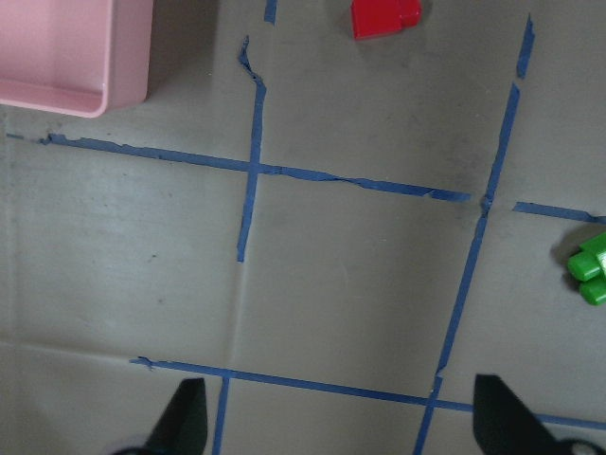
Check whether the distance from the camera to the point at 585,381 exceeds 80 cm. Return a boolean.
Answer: False
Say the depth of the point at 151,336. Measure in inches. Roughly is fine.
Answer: Around 20 in
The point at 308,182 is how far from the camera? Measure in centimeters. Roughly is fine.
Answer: Around 44 cm
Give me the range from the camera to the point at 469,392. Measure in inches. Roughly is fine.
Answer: Around 20 in
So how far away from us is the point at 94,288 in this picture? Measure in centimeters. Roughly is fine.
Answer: Around 48 cm
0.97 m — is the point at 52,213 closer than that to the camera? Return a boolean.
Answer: True
